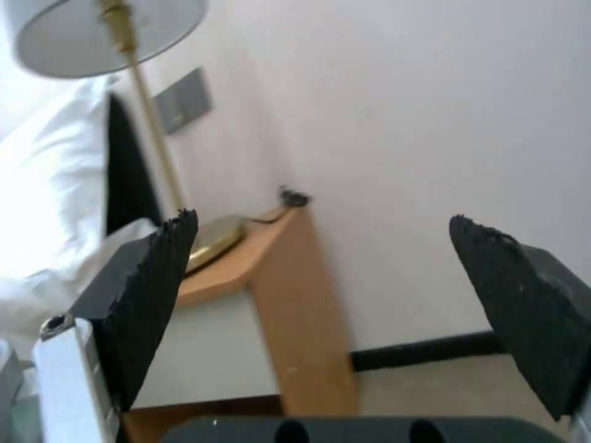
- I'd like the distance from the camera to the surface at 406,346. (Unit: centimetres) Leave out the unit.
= 81.4
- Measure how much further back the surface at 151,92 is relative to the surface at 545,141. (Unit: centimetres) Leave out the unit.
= 25.7
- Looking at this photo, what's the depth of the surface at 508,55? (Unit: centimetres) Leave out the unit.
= 60.8
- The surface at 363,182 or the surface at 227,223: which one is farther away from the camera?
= surface at 363,182
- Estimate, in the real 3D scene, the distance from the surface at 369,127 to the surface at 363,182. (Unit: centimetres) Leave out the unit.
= 10.1
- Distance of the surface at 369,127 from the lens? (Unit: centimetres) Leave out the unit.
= 72.2
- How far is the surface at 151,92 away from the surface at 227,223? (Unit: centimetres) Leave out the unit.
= 45.8
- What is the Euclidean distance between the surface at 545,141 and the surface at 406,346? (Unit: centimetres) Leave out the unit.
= 47.8
